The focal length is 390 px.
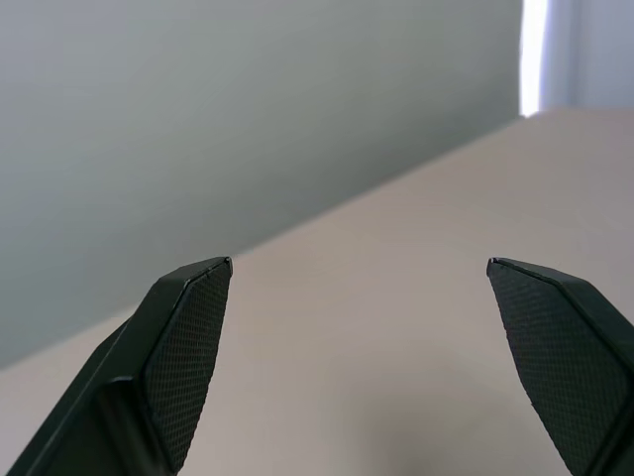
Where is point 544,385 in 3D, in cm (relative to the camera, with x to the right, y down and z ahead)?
(4.6, 3.0, 7.9)

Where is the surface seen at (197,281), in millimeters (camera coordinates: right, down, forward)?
(-24, 8, 77)

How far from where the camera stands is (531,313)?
0.273 ft

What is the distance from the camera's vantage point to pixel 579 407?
6.8cm

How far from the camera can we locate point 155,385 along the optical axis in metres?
0.061

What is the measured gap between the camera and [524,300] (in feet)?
0.283

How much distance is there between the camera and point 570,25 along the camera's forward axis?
32.77 inches

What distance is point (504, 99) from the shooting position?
2.807 ft

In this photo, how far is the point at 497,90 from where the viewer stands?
2.767 feet

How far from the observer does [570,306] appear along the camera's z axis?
2.74 inches

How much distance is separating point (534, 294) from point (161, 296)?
75 mm

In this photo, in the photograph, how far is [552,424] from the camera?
0.250 ft

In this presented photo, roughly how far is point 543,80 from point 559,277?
985mm

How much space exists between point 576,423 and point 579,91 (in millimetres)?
1028

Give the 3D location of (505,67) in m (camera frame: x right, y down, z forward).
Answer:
(0.408, -0.373, 0.838)
